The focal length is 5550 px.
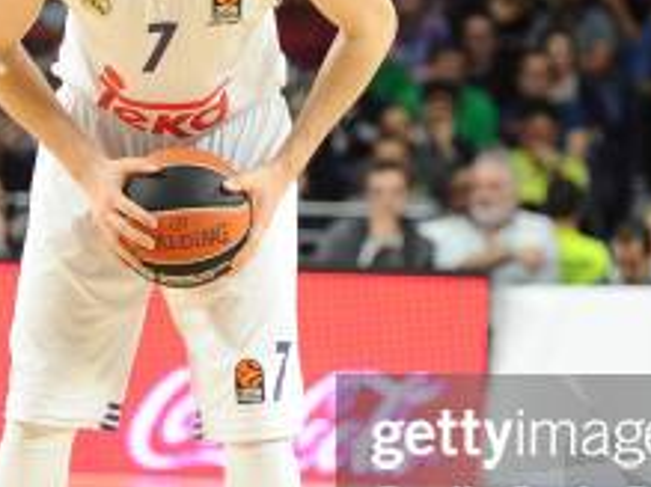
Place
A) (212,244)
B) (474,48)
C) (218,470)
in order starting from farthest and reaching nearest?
(474,48) > (218,470) > (212,244)

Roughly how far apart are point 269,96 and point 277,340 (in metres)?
0.65

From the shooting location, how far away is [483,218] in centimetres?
2566

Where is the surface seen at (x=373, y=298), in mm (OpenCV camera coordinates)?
(206, 238, 24031)

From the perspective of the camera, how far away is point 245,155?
39.4ft

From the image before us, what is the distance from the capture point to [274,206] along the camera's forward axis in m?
11.5

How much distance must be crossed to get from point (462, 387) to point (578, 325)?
577 millimetres

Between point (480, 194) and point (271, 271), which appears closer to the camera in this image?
point (271, 271)

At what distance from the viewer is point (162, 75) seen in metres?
11.8

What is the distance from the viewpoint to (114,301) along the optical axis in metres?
11.9

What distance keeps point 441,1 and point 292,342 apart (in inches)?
901

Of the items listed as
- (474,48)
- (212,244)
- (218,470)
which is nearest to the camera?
(212,244)

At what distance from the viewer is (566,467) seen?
69.4 ft

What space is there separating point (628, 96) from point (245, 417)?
21280 mm

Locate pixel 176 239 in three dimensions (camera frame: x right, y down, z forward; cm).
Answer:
(-30, -1, 1123)

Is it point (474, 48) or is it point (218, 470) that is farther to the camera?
point (474, 48)

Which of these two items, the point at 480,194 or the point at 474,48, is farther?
the point at 474,48

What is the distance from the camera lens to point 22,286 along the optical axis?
1199 centimetres

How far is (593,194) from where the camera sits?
29983 millimetres

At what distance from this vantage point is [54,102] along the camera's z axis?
1171cm

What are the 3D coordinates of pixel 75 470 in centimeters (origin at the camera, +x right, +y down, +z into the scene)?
(-112, 102, 2478)

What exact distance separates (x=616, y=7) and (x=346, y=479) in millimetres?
11089

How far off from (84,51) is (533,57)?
785 inches
